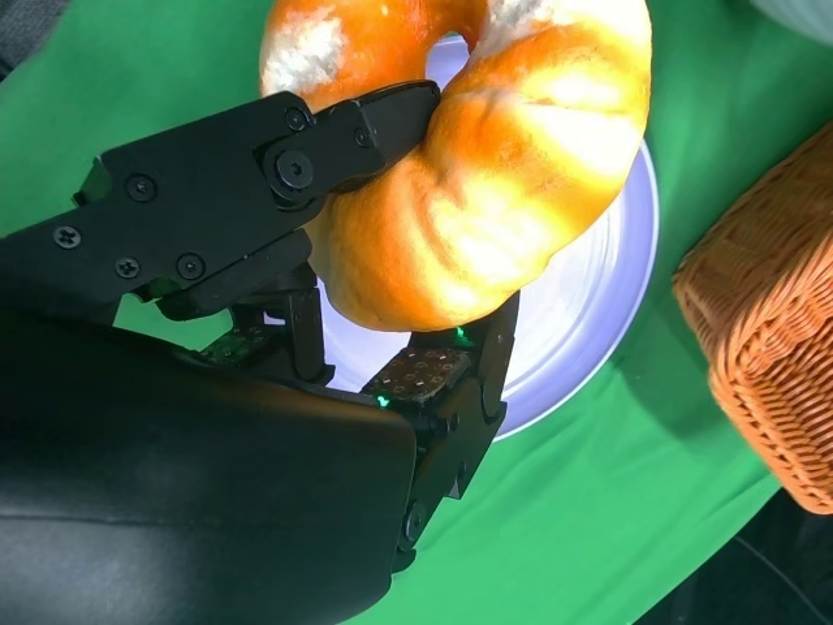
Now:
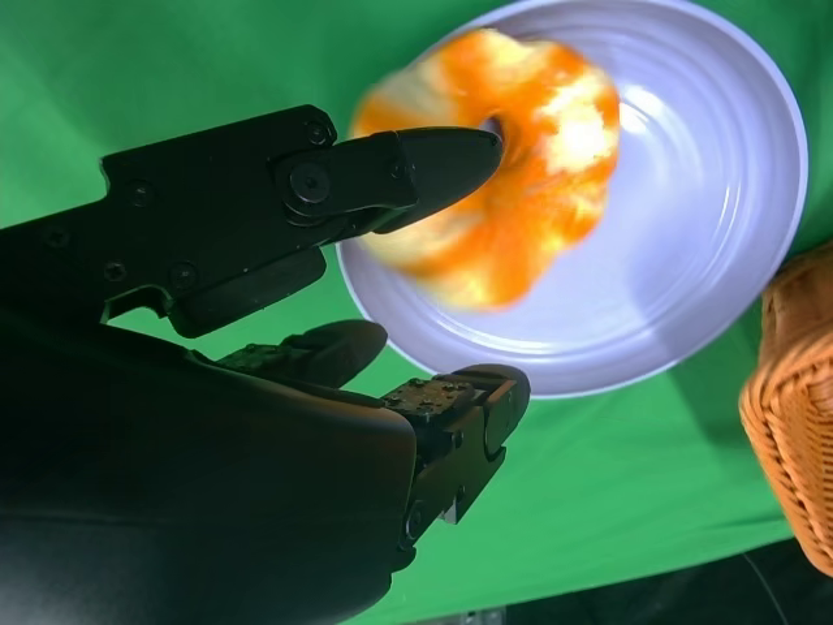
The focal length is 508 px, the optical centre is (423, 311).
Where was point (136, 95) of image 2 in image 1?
hidden
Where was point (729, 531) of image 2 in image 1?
[722, 513]
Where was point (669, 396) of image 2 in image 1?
[634, 408]
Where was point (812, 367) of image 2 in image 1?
[756, 334]
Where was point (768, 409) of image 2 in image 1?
[734, 382]
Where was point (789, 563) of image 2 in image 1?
[765, 524]
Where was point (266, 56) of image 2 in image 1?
hidden
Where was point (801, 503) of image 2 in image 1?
[782, 456]
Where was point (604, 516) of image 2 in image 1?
[616, 547]
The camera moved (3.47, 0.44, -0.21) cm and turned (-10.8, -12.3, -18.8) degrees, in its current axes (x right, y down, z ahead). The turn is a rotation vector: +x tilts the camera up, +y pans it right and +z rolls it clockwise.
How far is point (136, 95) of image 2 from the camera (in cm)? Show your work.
In image 1: hidden, so can't triangulate
Depth ≈ 21.5 cm
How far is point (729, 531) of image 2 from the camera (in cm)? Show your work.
In image 1: (722, 513)
Lens distortion: small
Without the rotation = (722, 513) rotated by (10.8, 12.3, 18.8) degrees = (781, 538)
Parallax in x = 781 - 729 = 52 px
Pixels from centre = 781 - 423 = 358 px
Depth = (focal length * move right - pixels from centre * move ahead) / parallax = (508 * 3.47 - 358 * (-0.21)) / 52 = (1762.76 - (-75.18)) / 52 = 1837.94 / 52 = 35.3 cm
